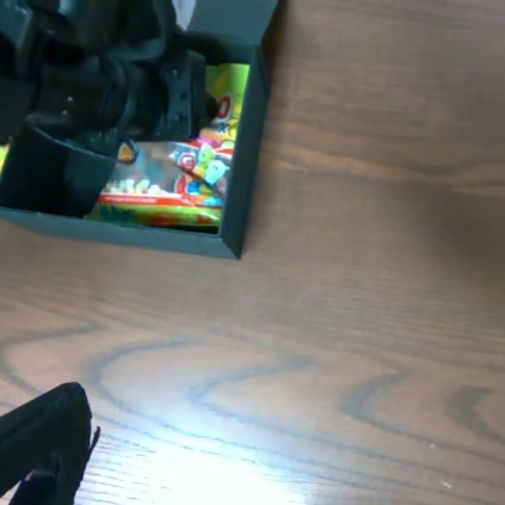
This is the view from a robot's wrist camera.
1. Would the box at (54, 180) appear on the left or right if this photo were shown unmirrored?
left
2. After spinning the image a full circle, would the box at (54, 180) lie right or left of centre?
left
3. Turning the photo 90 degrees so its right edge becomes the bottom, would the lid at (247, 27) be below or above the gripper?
above
